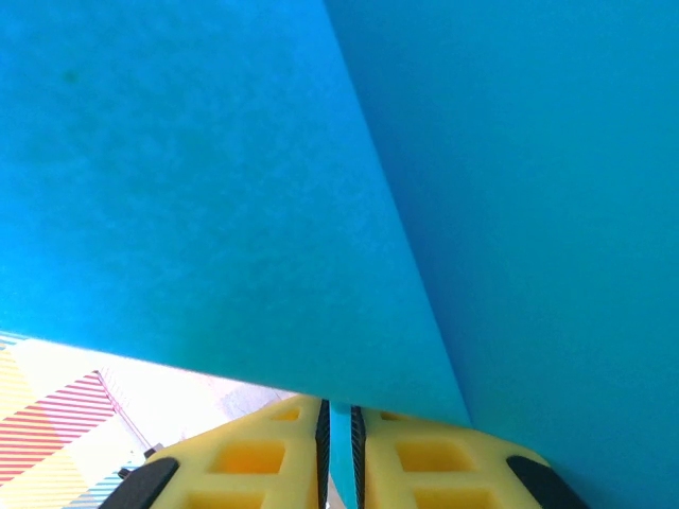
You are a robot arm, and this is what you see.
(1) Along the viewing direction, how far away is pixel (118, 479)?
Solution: Roughly 66.2 centimetres.
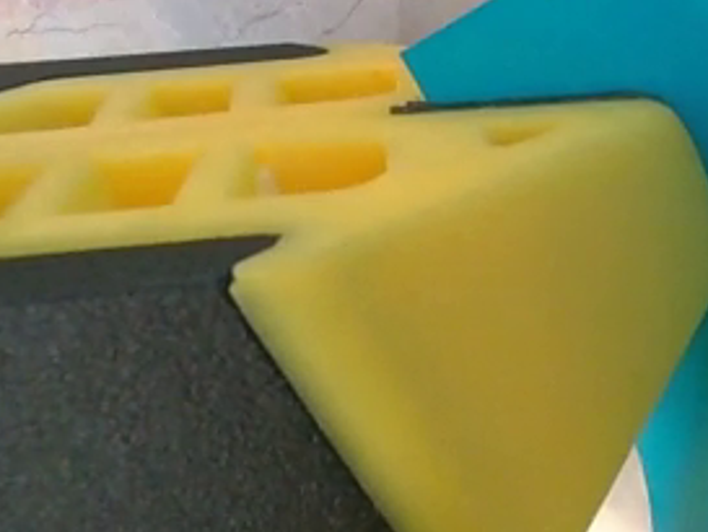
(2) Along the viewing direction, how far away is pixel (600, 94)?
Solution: Roughly 7.8 centimetres.
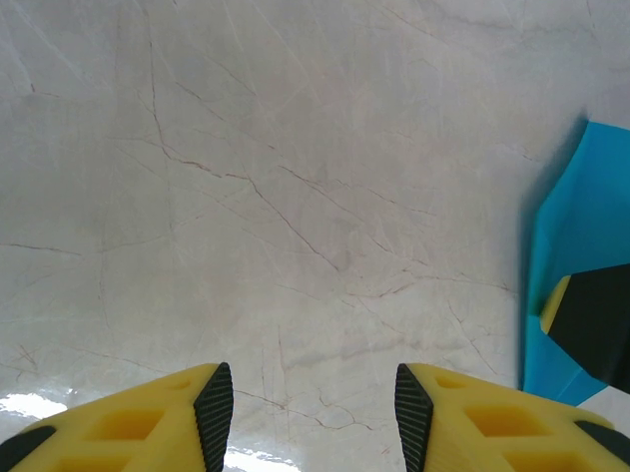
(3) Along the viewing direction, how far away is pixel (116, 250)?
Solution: Roughly 14.8 centimetres.
